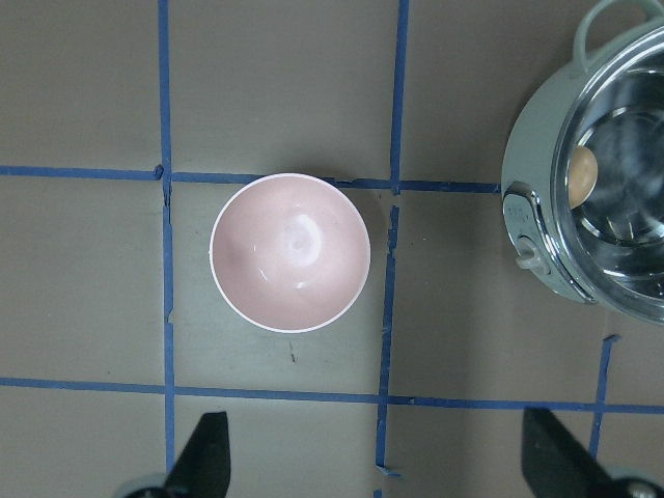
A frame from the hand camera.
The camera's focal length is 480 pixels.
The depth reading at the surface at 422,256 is 50.7 centimetres.
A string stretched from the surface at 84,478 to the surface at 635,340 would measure 63.8 centimetres.
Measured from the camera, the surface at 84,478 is 55.5 centimetres away.
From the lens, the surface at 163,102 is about 48.9 centimetres away.
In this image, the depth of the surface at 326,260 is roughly 50.4 centimetres.
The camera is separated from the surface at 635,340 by 51.4 centimetres.
